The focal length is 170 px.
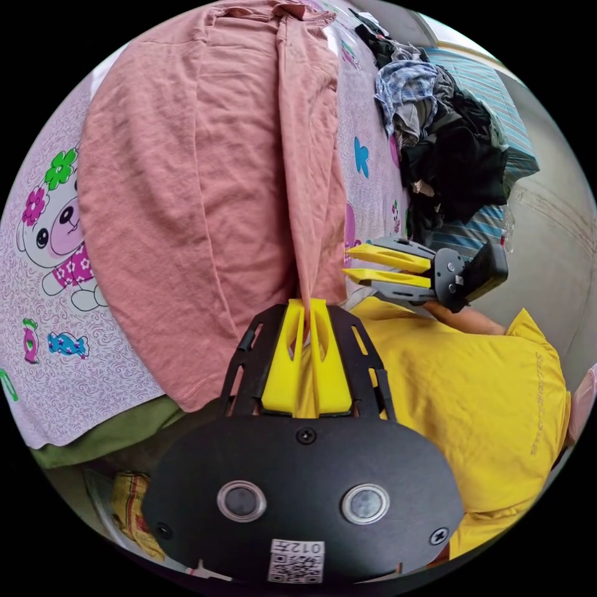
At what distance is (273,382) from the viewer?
7.0 cm

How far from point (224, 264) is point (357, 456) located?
0.493ft

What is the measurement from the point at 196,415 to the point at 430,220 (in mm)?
1134

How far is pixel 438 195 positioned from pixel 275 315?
0.982m

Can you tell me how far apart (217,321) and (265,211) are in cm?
10.9

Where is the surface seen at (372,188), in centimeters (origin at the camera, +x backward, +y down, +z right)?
(-32.2, -26.2, 16.1)

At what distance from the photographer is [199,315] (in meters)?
0.138

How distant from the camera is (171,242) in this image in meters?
0.104

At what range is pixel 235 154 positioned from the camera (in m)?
0.106

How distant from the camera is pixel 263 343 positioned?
3.42 inches

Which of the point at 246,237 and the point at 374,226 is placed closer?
the point at 246,237

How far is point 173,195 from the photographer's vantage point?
90 millimetres

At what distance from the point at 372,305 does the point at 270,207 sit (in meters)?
0.309

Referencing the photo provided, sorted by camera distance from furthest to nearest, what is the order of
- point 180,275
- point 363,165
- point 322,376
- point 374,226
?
point 374,226 > point 363,165 > point 180,275 > point 322,376

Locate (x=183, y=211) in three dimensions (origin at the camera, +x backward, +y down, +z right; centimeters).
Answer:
(-9.9, -6.8, -8.6)

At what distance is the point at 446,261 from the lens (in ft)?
0.558

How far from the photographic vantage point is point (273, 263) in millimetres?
167

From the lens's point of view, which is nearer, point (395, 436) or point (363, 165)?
point (395, 436)

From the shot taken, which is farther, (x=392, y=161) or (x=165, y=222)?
(x=392, y=161)

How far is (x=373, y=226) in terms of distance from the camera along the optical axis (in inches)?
14.38

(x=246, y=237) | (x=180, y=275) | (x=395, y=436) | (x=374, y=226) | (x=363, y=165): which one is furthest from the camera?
(x=374, y=226)

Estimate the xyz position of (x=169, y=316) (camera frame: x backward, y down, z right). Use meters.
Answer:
(-0.119, 0.010, -0.108)

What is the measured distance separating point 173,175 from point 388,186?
0.521 meters
